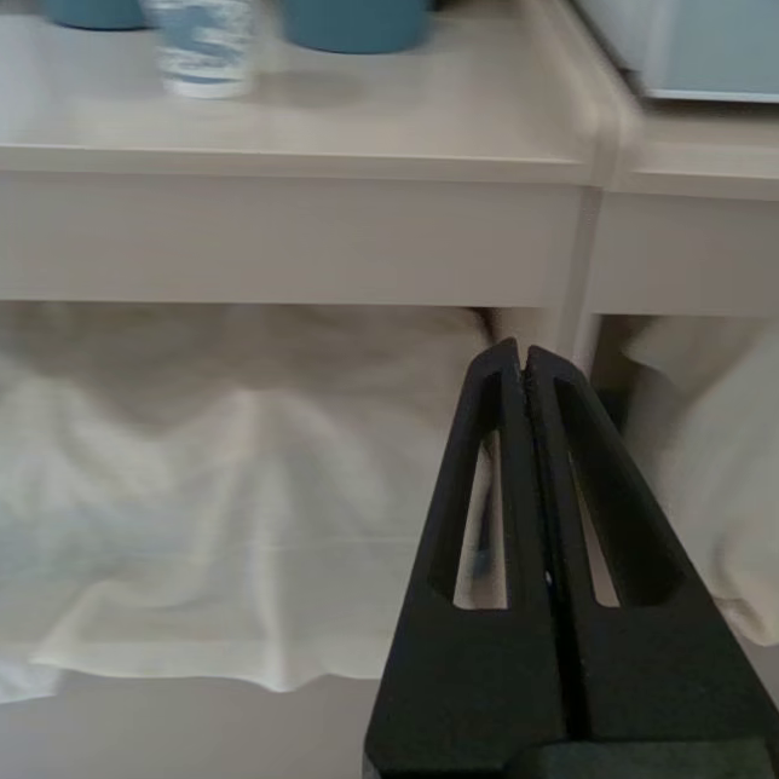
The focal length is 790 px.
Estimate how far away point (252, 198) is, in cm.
45.9
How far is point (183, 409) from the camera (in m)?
0.708
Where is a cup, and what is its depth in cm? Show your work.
Position in the image: (203, 71)
Edge pixels: (157, 28), (254, 28)
Size in the image = 254 - 157 = 97 px
True size ≈ 5.7 cm
Depth = focal length * true size / size in the image = 790 * 5.7 / 97 = 46.4 cm
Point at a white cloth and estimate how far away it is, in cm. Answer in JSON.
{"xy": [101, 489], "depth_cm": 72.1}
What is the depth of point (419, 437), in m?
0.749
